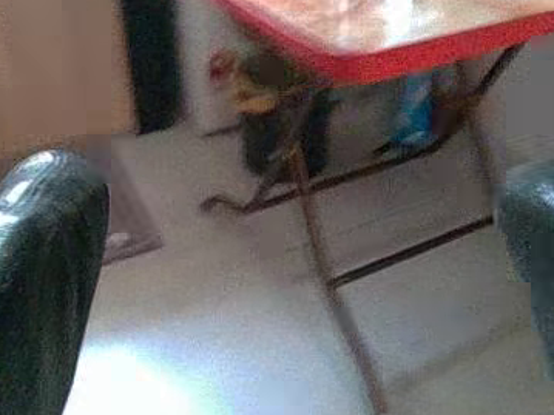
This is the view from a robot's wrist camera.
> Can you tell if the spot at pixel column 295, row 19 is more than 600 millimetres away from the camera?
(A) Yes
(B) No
B
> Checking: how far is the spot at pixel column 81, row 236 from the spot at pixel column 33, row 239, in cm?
1.1 centimetres
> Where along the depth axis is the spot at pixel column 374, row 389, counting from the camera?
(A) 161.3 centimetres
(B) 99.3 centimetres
B
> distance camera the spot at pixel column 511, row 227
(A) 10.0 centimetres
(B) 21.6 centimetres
A
